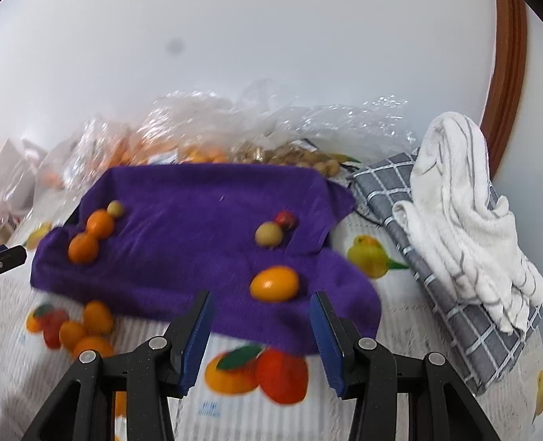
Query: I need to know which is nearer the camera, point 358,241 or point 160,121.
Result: Point 358,241
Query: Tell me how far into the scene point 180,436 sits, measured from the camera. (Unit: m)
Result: 0.120 meters
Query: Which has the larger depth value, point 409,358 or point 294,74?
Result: Point 294,74
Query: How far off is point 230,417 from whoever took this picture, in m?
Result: 0.138 meters
